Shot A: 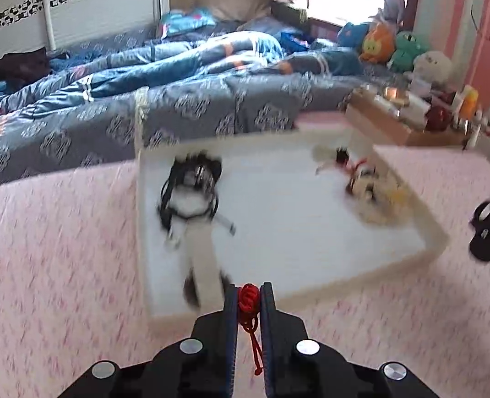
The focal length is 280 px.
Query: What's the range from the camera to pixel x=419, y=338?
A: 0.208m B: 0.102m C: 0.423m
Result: A
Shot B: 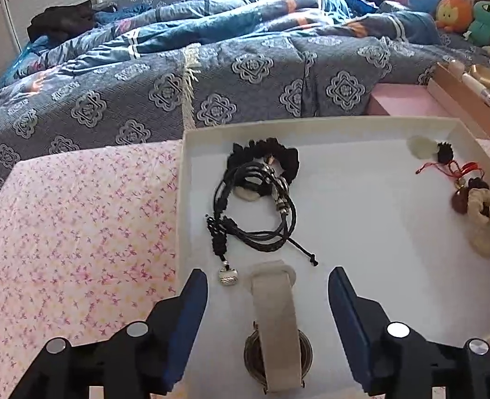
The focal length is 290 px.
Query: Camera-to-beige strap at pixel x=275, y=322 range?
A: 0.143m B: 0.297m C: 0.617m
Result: A
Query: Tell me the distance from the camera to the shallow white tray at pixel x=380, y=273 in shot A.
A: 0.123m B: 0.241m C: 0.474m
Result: B
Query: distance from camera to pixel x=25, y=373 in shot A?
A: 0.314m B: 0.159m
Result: B
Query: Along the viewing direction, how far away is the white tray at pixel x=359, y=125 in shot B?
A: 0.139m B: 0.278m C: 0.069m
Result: B
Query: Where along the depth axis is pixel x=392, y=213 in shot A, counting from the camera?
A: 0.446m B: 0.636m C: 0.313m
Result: C
